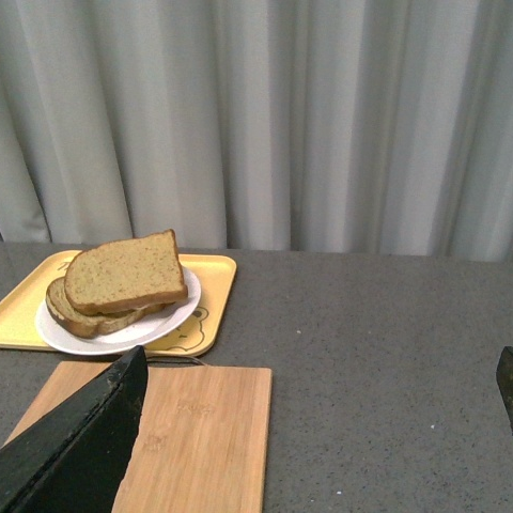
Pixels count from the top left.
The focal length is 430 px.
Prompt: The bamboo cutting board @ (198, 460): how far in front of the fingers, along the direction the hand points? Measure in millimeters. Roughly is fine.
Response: about 157mm

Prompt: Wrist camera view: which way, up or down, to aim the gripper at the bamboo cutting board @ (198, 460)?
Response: down

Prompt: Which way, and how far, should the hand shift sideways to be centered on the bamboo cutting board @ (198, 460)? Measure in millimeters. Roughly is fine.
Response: 78mm to the left

